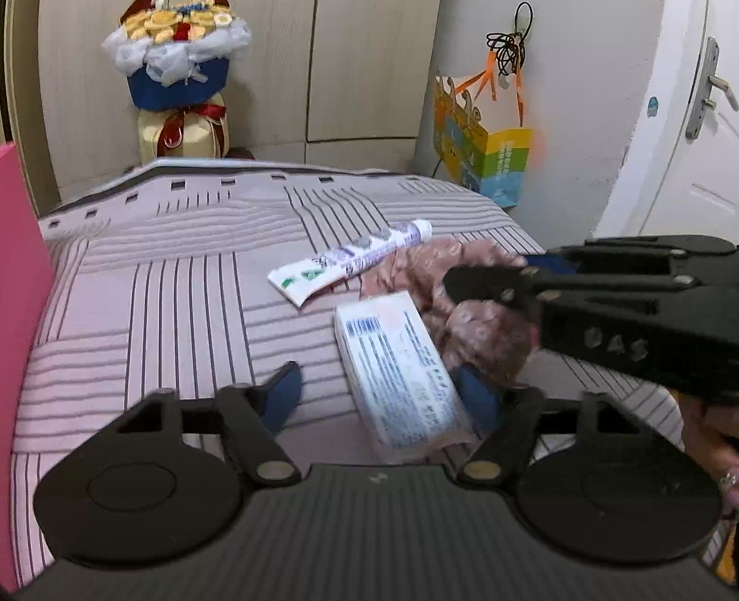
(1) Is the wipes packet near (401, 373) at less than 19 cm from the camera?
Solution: Yes.
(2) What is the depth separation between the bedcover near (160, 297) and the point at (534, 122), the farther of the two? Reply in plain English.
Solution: I'd say 36.3 cm.
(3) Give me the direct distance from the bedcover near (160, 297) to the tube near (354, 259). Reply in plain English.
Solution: 12.7 cm
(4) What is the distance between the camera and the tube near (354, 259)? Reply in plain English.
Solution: 21.9 cm or so.
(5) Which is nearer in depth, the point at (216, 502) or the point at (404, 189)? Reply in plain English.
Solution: The point at (216, 502), it seems.
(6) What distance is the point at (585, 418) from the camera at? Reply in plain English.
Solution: 6.9 cm from the camera.
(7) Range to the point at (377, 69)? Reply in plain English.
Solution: The camera is 77.9 cm from the point at (377, 69).
